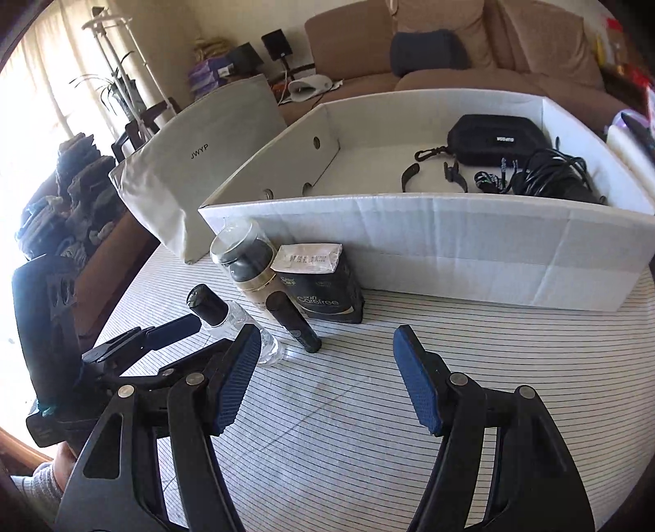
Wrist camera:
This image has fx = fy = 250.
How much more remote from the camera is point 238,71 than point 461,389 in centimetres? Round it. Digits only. 131
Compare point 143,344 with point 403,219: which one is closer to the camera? point 403,219
